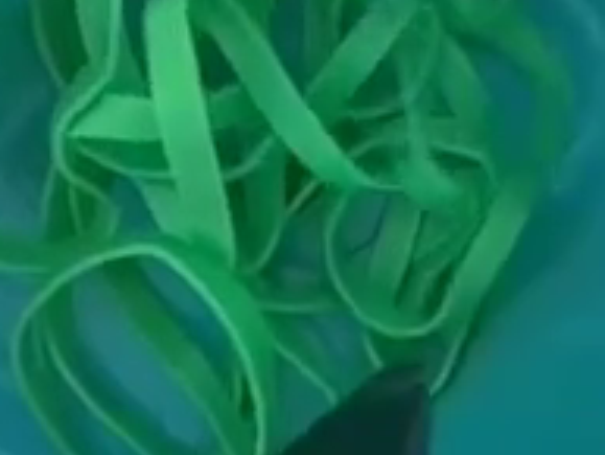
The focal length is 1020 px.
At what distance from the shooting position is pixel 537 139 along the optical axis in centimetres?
16.5

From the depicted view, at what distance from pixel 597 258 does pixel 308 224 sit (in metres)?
0.046

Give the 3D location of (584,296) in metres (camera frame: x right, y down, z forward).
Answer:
(0.044, 0.011, 0.154)

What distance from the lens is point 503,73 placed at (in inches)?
6.51

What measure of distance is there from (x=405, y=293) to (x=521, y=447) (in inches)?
1.28

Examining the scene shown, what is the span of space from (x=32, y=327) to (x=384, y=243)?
0.191ft

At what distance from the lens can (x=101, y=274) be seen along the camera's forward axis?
17.0cm

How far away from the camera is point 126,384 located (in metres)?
0.184

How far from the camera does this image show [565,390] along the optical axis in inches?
5.71

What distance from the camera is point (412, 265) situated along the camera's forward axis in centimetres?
16.4

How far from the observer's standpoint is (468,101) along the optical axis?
0.160m

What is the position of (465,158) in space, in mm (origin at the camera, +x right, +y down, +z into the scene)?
(26, -11, 160)

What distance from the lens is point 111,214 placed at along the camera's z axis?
0.157m

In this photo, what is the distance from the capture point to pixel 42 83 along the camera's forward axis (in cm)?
16.6

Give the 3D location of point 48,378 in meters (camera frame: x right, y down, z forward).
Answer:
(-0.042, 0.025, 0.180)
